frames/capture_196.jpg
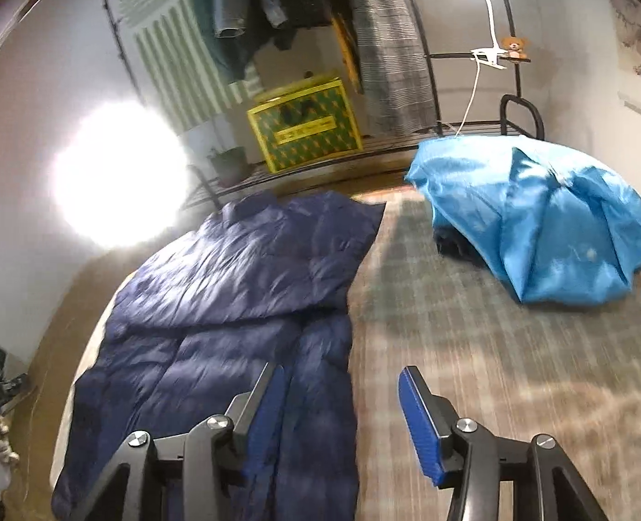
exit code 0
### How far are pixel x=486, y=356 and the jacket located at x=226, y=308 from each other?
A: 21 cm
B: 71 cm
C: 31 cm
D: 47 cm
C

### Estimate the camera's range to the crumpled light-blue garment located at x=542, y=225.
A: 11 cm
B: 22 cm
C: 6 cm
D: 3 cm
B

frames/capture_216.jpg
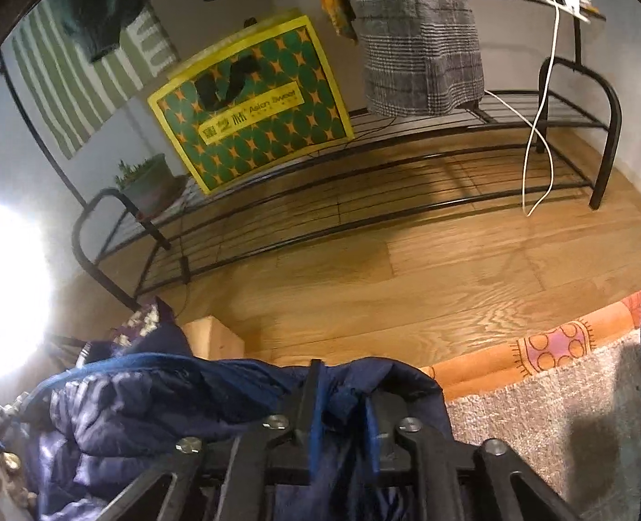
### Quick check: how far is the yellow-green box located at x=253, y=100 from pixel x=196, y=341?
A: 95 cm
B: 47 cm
B

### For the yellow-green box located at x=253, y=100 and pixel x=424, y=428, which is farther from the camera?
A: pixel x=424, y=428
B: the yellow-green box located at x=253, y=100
B

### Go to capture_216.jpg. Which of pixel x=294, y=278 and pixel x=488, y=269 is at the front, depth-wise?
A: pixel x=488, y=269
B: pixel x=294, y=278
A

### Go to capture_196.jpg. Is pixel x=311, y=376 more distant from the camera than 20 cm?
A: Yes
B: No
A

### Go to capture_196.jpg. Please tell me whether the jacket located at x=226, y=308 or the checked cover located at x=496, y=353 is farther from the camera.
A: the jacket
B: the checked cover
A

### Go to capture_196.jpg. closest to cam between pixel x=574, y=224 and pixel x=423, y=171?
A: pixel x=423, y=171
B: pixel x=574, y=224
B

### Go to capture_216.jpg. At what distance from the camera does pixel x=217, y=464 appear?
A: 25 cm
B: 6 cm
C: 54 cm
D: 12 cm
B

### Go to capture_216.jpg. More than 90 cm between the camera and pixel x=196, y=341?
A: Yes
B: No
B

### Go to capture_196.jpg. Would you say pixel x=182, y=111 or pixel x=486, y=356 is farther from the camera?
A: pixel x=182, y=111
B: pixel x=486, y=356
A

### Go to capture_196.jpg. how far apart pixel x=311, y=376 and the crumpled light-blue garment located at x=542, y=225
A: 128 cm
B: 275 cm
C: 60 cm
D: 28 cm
D

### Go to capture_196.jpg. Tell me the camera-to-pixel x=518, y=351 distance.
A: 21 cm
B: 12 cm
A

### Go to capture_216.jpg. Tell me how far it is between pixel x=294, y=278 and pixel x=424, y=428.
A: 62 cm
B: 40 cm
A

